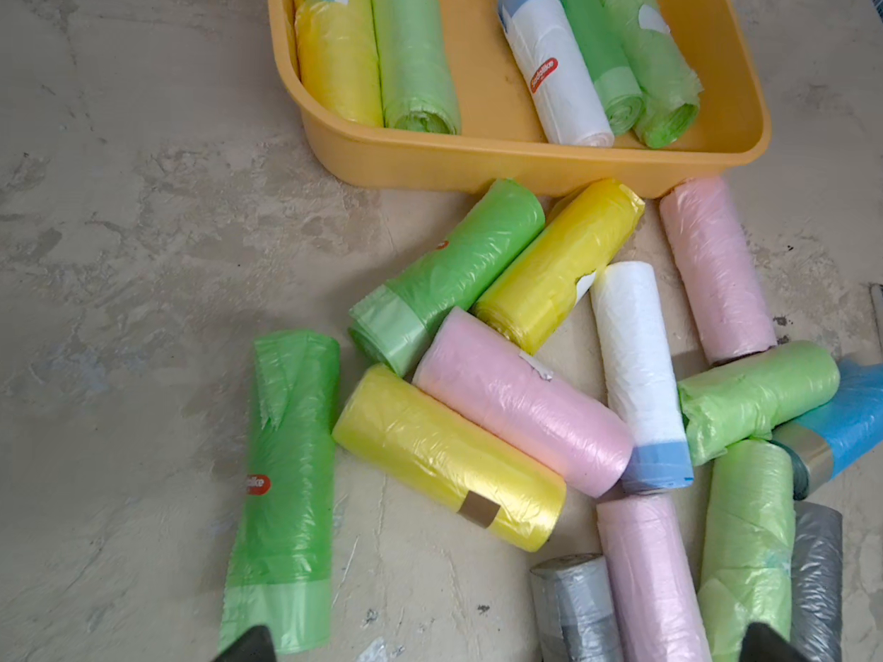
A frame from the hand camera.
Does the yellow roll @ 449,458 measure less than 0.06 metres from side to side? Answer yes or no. yes
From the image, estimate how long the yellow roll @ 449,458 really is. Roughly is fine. Roughly 0.12 metres at its longest.
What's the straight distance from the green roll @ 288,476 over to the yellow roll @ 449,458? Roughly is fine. Straight line: 0.08 metres.
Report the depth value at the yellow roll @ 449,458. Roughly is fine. The camera is 0.25 metres from the yellow roll @ 449,458.
